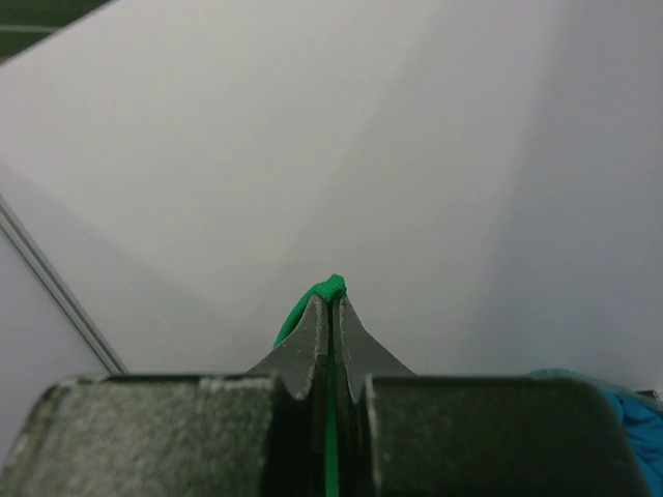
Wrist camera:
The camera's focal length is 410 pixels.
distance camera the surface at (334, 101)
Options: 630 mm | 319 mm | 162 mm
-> 630 mm
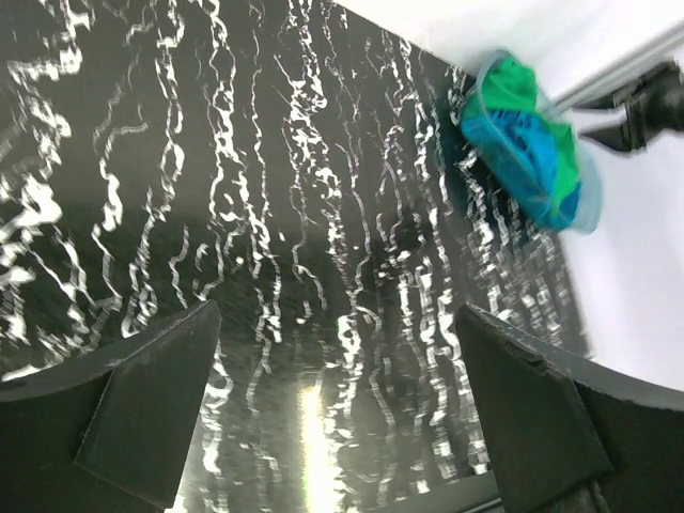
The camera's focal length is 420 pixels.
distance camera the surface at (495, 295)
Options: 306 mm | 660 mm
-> 660 mm
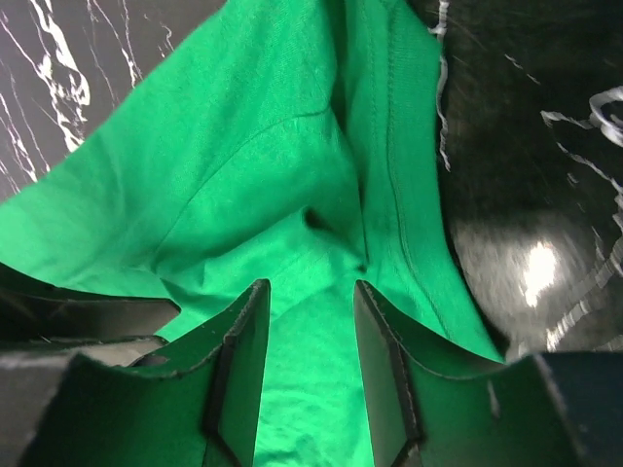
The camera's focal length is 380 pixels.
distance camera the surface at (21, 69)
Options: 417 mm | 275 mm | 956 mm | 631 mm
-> 275 mm
